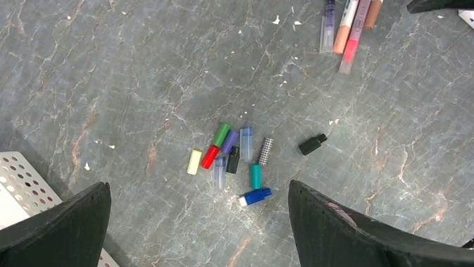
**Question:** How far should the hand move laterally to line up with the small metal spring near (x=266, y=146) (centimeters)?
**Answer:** Just about 8.3 cm to the right.

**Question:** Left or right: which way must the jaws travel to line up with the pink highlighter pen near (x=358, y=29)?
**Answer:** For the pink highlighter pen near (x=358, y=29), it's right.

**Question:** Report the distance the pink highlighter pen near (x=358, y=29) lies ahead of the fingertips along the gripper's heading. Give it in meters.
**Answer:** I'd say 0.249 m.

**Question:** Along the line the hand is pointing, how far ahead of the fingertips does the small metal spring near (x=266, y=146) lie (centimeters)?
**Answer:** 15.9 cm forward.

